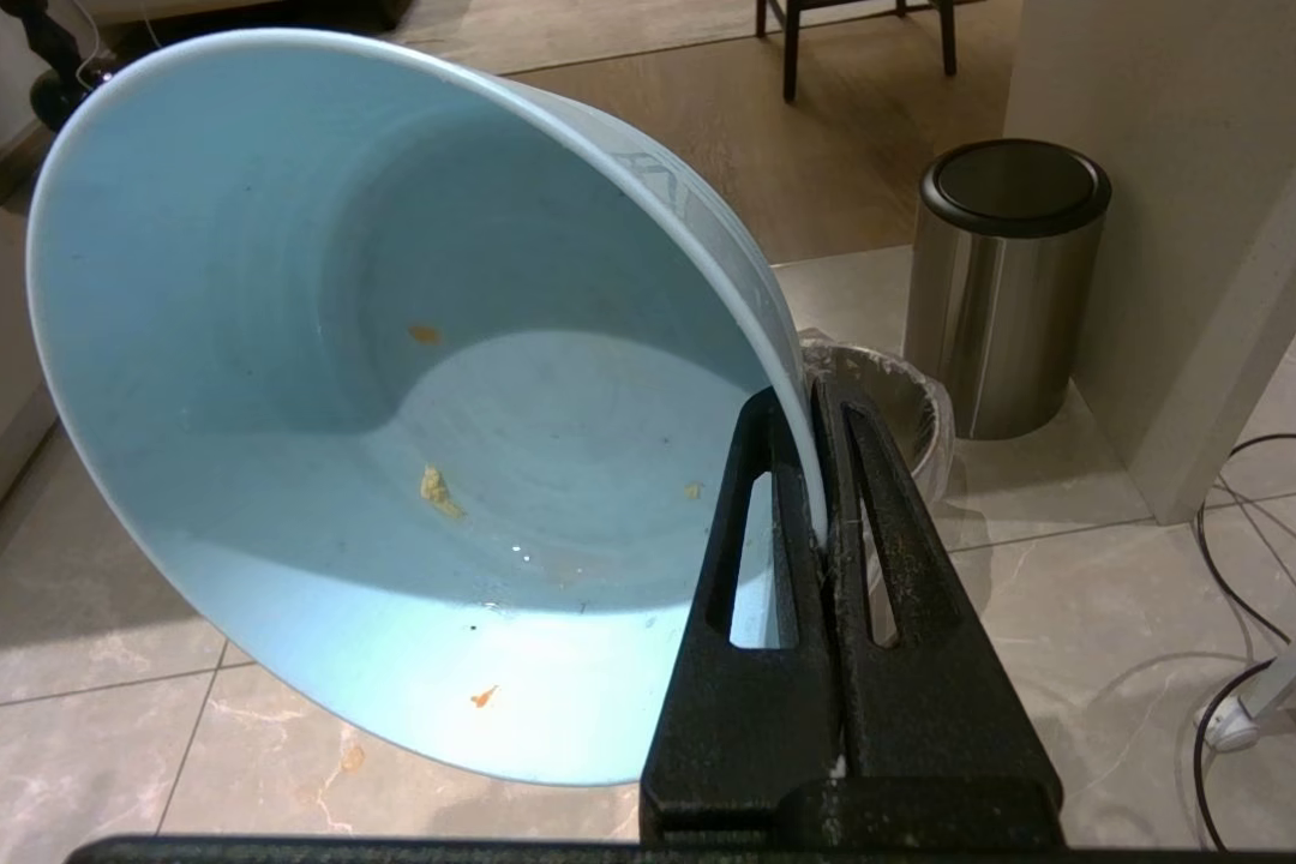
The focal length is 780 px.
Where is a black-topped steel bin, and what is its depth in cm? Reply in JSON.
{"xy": [1015, 193], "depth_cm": 84.0}
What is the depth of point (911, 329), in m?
1.001
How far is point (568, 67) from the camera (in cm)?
203.4
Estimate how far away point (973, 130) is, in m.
1.588
